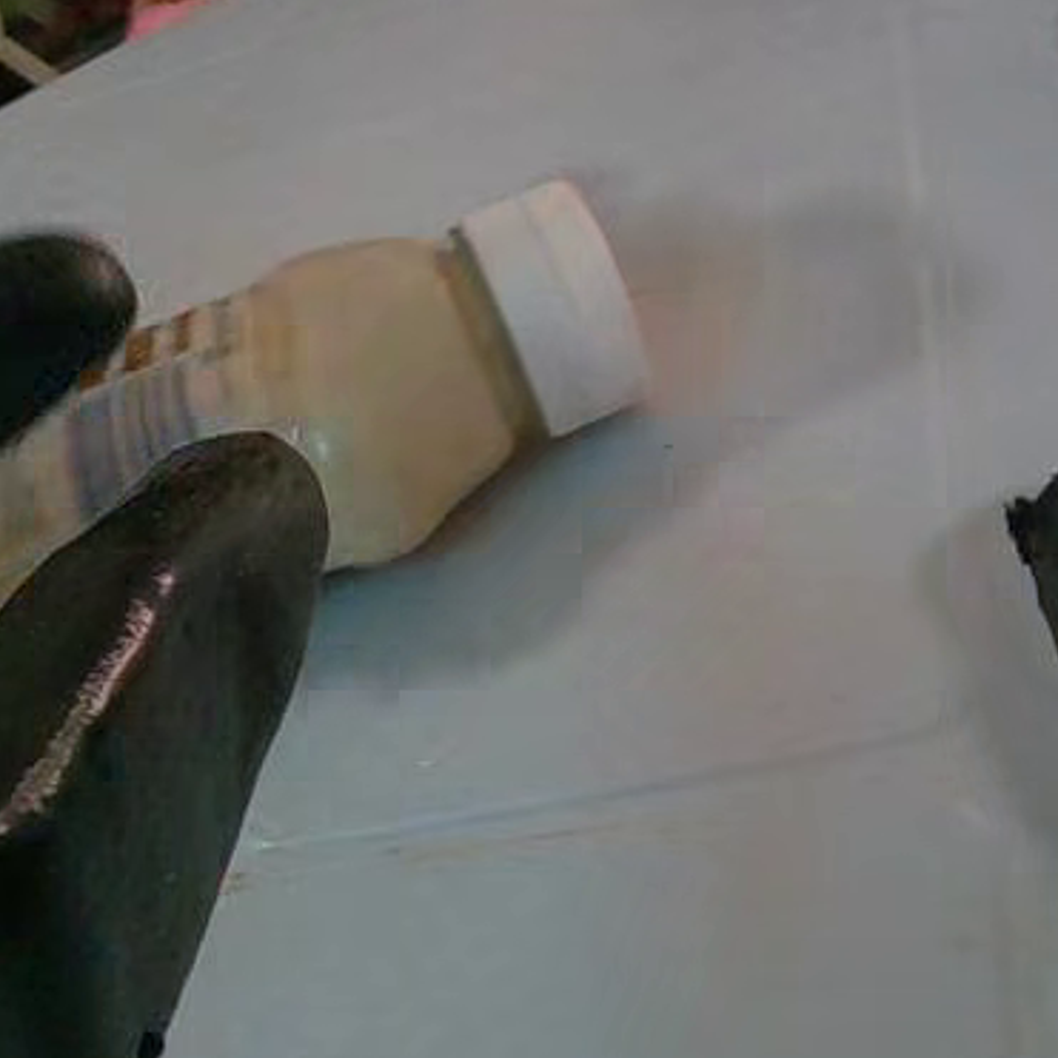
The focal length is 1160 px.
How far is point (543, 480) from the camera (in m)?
0.186
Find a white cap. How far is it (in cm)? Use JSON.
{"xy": [540, 249], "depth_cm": 18.1}
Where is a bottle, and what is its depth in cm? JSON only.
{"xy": [406, 360], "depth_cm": 17.3}
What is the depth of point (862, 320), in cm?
19.0
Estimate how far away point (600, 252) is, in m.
0.182
